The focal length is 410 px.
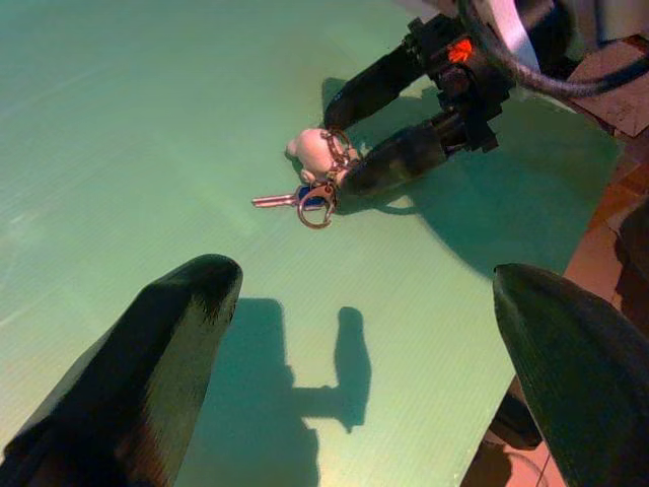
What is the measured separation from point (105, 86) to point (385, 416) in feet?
0.92

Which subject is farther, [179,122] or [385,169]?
[179,122]

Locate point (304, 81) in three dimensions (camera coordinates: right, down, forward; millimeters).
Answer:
(-18, -126, 322)

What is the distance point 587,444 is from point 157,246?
8.63 inches

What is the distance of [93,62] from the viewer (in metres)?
0.30

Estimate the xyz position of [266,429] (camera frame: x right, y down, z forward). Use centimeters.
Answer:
(-3.0, 9.0, 19.9)

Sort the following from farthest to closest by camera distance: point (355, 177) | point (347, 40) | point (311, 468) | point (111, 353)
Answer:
point (347, 40) → point (355, 177) → point (311, 468) → point (111, 353)

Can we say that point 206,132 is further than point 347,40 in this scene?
No

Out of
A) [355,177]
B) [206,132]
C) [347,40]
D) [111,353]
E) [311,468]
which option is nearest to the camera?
[111,353]

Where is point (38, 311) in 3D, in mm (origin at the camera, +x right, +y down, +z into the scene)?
(-145, 34, 206)

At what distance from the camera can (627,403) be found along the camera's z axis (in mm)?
61

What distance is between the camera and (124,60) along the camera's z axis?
30.3 cm

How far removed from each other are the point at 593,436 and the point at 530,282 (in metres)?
0.03

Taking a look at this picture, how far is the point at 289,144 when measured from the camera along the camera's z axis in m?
0.28

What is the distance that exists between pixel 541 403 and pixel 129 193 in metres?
0.24

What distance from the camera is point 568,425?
0.237ft

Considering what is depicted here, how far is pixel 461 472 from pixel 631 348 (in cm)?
17.1

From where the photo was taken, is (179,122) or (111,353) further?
(179,122)

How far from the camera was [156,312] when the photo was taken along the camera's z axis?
0.07 meters

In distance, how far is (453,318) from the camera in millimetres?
244

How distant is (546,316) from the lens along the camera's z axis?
0.263ft

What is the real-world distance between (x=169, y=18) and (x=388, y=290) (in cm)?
28.2

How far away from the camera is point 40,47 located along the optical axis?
11.65 inches
